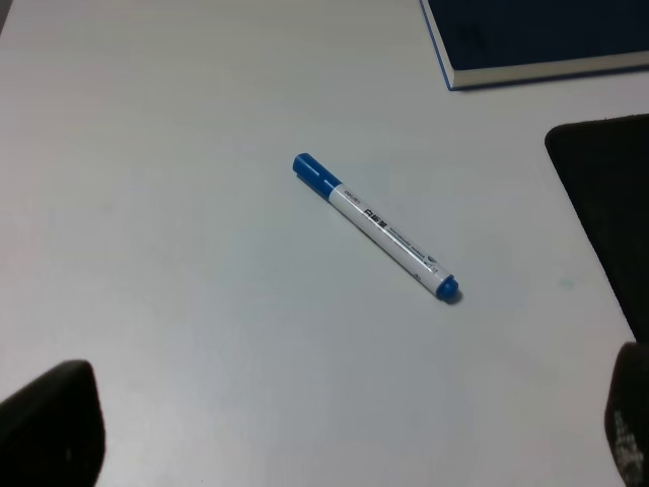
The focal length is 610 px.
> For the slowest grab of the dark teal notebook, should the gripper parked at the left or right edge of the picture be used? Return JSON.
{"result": "left"}
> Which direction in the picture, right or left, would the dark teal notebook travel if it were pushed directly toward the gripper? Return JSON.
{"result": "left"}
